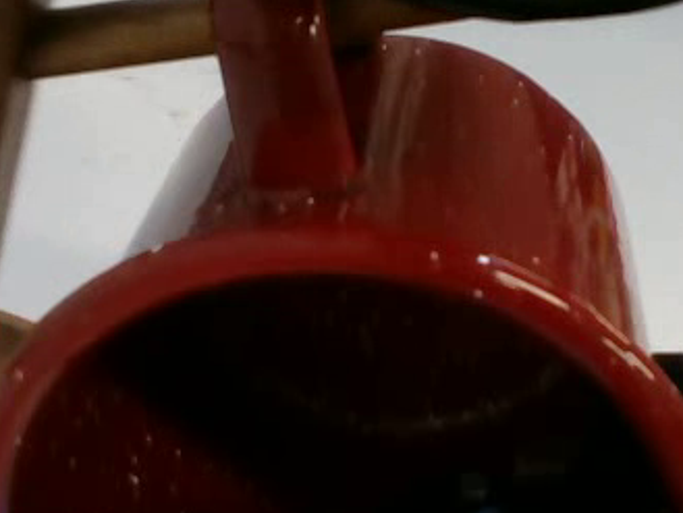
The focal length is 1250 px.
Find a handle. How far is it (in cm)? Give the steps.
Position in the image: (268, 1)
Opposite edges: (218, 57), (326, 36)
Span in the image = √((326 − 218)² + (57 − 36)²) = 110 px
True span ≈ 1.2 cm
Distance from the camera = focal length × true span ÷ span in the image = 1250 × 1.2 ÷ 110 = 13.6 cm
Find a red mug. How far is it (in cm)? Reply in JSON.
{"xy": [322, 331], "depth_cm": 20.2}
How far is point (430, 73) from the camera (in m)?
0.17
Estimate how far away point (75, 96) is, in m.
0.43
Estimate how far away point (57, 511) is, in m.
0.16
